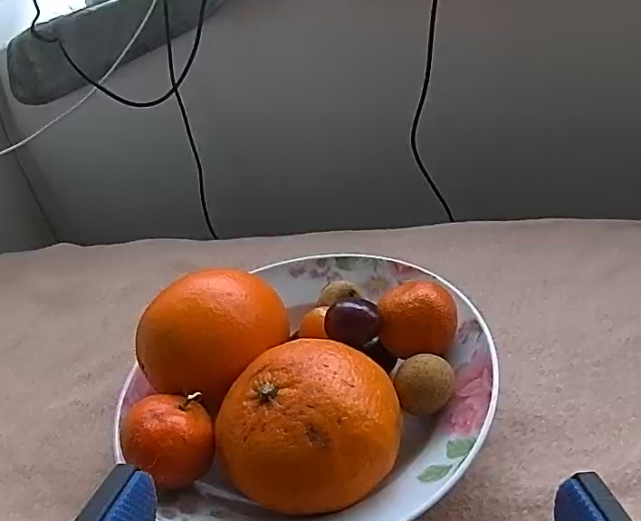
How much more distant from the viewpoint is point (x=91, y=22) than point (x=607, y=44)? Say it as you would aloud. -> one hundred five millimetres
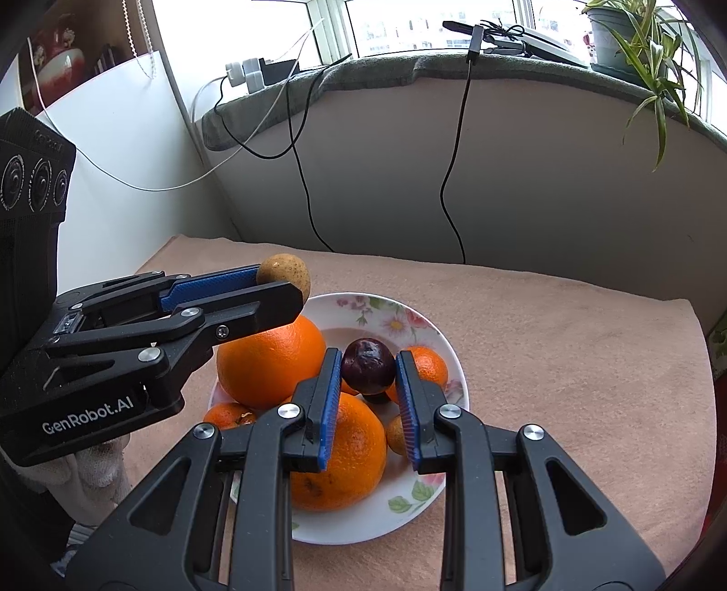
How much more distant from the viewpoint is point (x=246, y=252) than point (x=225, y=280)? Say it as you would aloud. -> two hundred twenty-nine millimetres
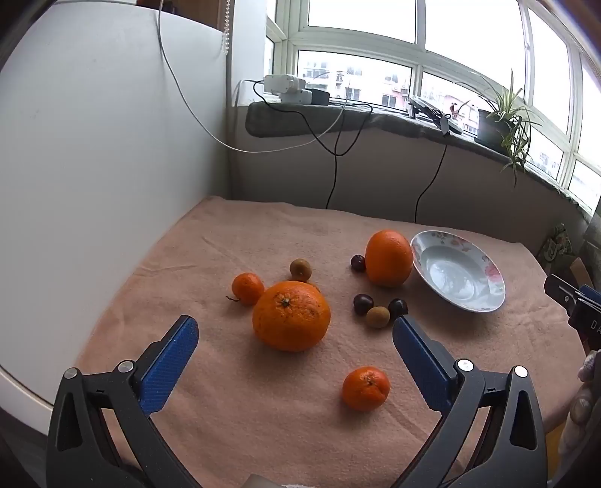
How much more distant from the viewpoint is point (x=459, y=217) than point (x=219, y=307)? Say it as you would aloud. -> two hundred eighty-five millimetres
